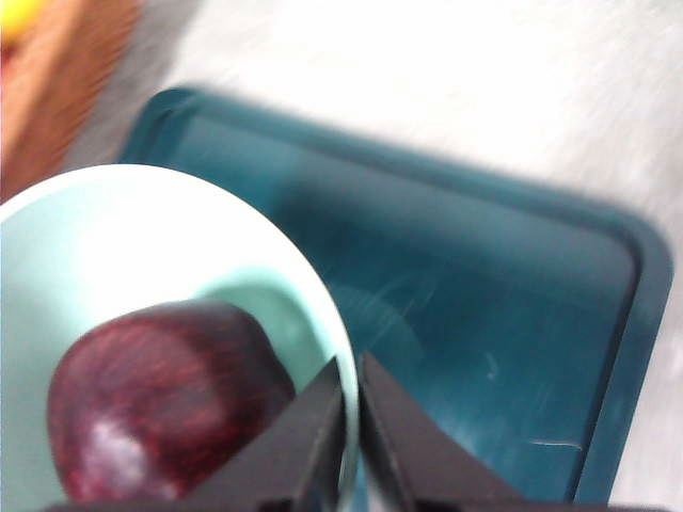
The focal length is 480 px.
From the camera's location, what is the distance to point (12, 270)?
5.55 inches

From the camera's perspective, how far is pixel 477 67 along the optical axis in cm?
24.0

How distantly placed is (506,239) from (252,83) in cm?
15.7

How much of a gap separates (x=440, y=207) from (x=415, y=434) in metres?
0.15

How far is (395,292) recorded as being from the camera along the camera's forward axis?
22.0cm

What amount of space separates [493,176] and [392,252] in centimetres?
5.8

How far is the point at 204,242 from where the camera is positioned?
6.00 inches

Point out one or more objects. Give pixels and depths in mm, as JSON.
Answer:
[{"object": "bowl", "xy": [96, 244], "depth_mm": 149}, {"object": "tray", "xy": [479, 308], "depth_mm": 211}, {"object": "plum", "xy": [160, 411], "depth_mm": 114}]

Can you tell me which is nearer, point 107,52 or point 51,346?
point 51,346

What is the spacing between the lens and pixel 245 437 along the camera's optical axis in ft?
0.39

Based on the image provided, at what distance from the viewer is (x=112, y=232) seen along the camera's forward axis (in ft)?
0.48

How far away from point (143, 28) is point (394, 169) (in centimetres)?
17.7

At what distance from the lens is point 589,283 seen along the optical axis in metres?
0.20

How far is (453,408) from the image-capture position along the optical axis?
204 millimetres

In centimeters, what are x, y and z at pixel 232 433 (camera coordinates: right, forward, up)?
(-2.9, 11.8, -4.4)

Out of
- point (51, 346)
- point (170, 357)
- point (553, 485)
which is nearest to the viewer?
point (170, 357)

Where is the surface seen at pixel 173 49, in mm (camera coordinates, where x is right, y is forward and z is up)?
(-101, 277, 117)

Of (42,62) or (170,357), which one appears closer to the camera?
(170,357)
